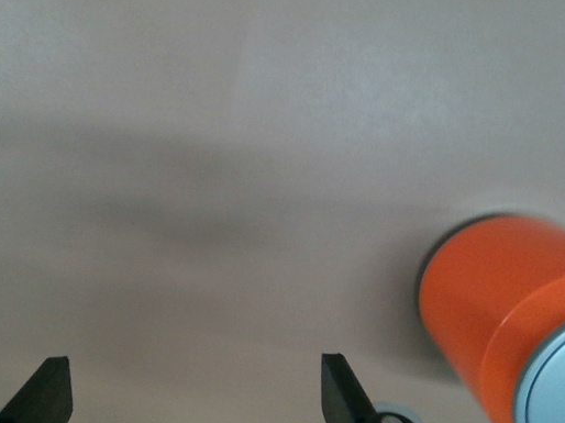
In order to align with the orange can, should the arm translate left or right?

In the photo, the orange can is found to the right of the gripper.

Relative to the gripper, where exactly is the grey lid: left/right, above/below, ahead/behind?

Measured from the fingertips in the gripper frame, the grey lid lies 9.1 in to the right, 3.7 in down and 4.5 in forward.

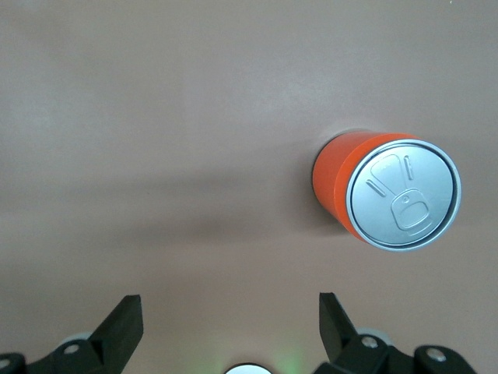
In order to align with the grey lid, should the arm translate left or right?

In the photo, the grey lid is found to the right of the gripper.

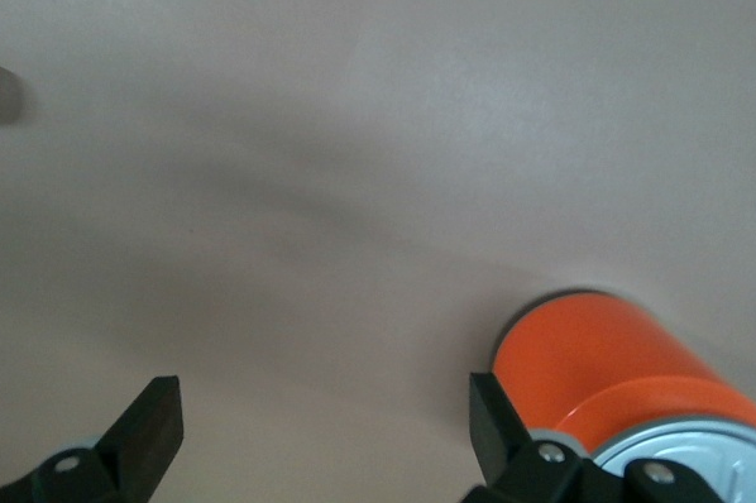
In order to align with the orange can, should the arm translate left or right?

In the photo, the orange can is found to the right of the gripper.

